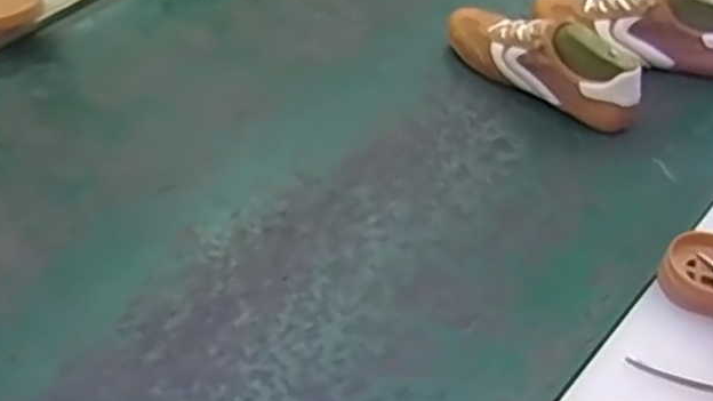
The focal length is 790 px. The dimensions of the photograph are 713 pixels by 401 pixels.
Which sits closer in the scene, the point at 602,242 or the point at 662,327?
the point at 662,327

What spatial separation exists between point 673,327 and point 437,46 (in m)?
0.547

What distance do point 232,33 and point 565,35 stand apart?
44.3 centimetres

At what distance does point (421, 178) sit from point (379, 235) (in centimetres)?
9.4

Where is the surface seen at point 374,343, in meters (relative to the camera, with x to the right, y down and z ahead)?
(0.019, 0.140, 0.764)

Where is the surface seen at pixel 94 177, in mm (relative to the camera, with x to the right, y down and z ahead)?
(-290, -23, 927)

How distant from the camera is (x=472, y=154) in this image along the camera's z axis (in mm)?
944

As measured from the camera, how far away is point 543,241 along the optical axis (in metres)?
0.858

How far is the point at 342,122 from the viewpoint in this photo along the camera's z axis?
0.977 metres

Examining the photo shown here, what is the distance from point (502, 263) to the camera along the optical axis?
83.3 cm

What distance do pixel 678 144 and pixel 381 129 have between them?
14.31 inches

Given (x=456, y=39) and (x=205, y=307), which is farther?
(x=456, y=39)

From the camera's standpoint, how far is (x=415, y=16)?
1.154 meters

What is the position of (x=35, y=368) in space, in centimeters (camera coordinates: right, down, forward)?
(-29.9, 16.1, 76.9)

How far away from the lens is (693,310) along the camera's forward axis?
27.43 inches

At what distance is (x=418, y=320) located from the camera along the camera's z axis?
0.778 m

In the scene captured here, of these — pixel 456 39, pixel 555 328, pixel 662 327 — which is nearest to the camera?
pixel 662 327

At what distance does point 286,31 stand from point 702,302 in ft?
2.156

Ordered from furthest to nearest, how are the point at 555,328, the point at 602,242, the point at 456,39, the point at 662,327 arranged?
the point at 456,39
the point at 602,242
the point at 555,328
the point at 662,327

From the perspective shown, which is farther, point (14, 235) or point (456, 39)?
point (456, 39)

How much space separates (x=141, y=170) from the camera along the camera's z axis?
930mm

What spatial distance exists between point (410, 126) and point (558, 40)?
20.3cm

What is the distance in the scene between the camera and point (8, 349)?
784 millimetres
